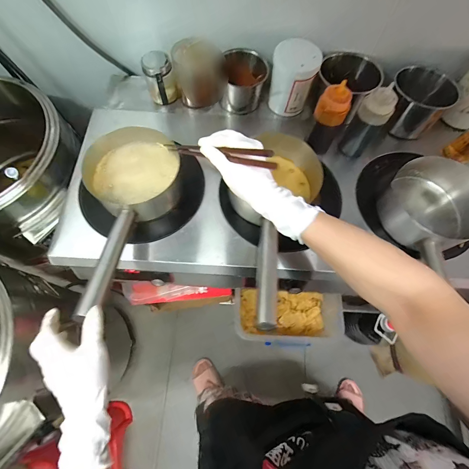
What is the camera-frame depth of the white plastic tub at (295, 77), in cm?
69.1
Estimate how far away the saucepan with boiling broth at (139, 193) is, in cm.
56.6
